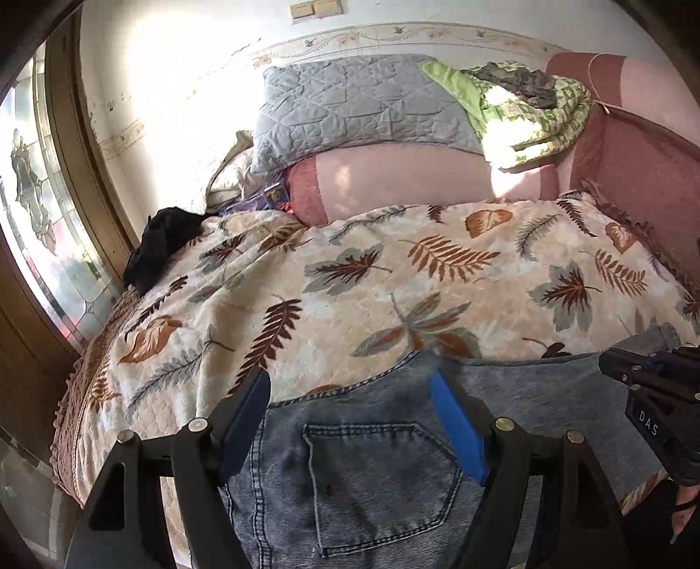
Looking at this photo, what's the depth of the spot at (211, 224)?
~68.8 cm
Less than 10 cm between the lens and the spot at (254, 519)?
No
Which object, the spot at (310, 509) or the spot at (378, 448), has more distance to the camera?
The spot at (378, 448)
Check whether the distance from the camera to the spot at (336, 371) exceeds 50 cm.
No
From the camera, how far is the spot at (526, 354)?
~27.0 cm
